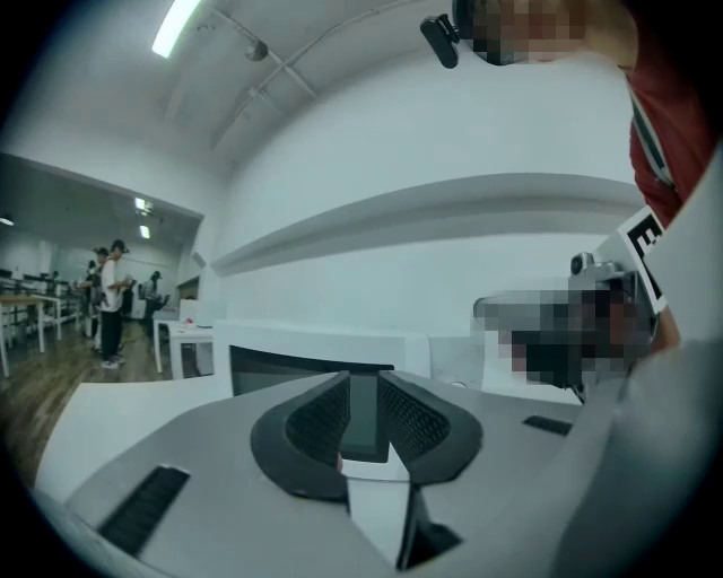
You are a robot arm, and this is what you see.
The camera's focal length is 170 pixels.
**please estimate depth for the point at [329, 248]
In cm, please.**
93.5

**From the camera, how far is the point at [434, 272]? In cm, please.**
66.5

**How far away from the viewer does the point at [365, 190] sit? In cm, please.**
66.2

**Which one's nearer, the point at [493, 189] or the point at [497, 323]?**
point at [497, 323]

